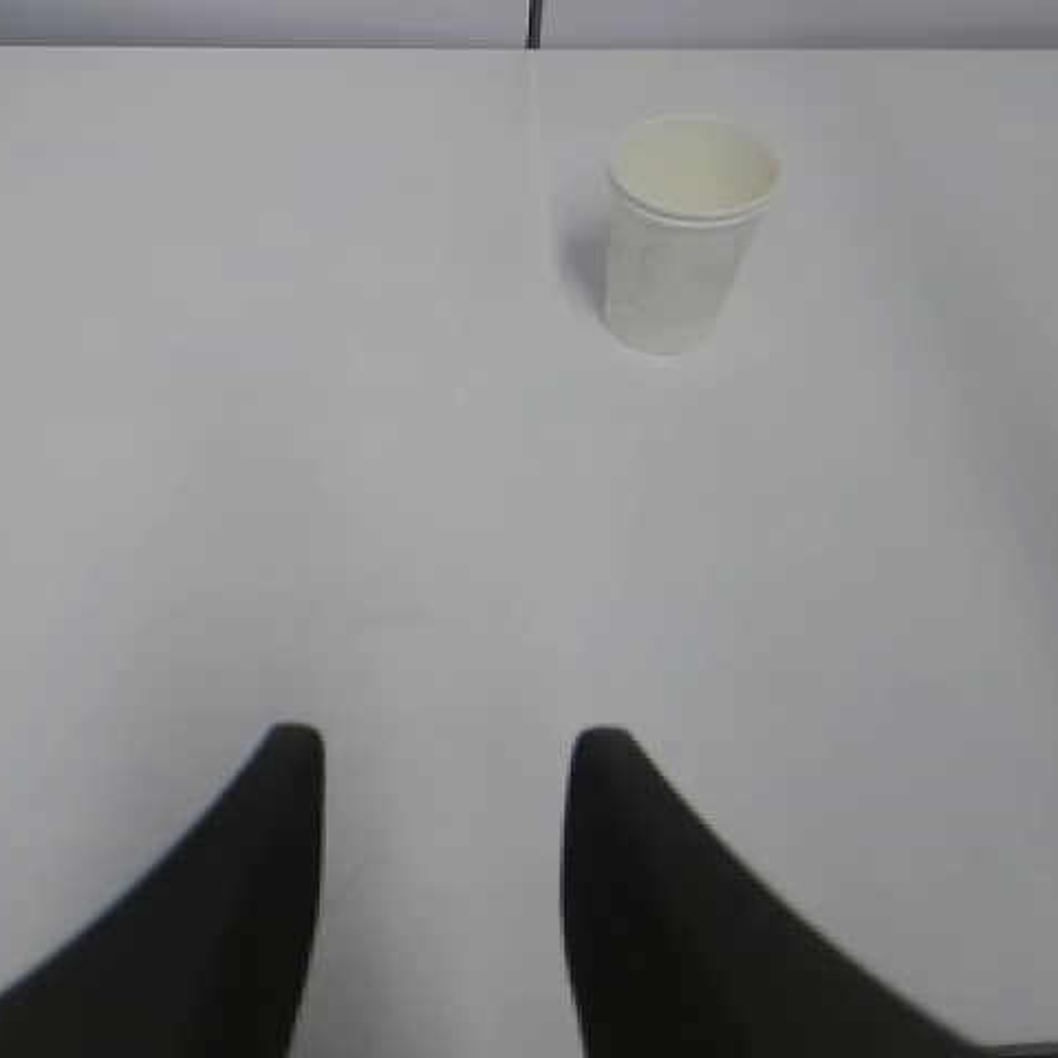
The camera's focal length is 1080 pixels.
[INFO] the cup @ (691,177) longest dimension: 10 cm
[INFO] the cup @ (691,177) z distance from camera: 48 cm
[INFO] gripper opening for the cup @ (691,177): 6 cm
